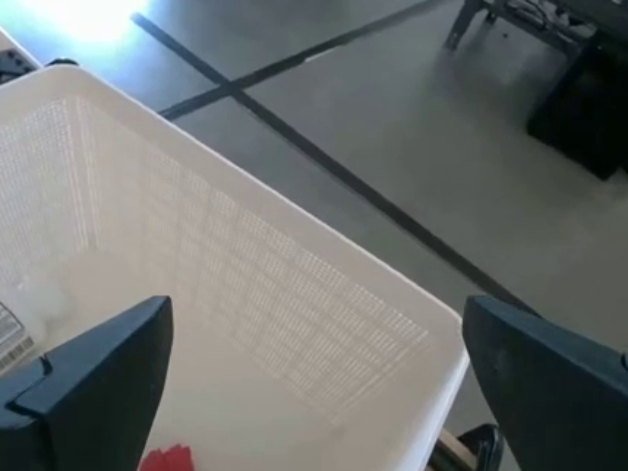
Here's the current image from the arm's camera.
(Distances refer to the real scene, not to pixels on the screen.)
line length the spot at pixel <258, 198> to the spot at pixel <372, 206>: 171.4 centimetres
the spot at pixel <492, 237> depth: 208.2 centimetres
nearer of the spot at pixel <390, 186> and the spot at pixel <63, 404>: the spot at pixel <63, 404>
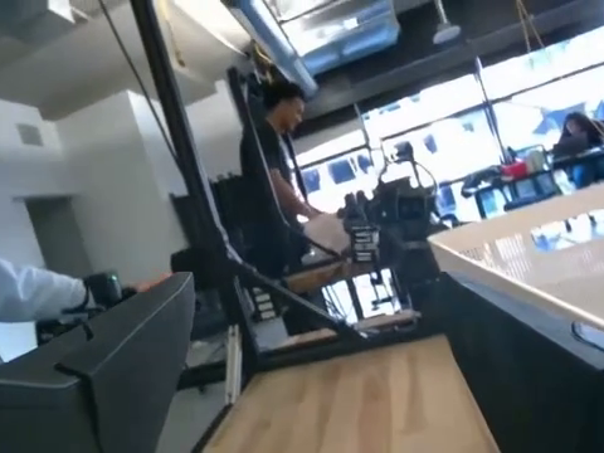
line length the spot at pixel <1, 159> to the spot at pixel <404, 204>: 371.4 centimetres
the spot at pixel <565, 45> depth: 404.7 centimetres
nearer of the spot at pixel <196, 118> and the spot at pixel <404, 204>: the spot at pixel <404, 204>
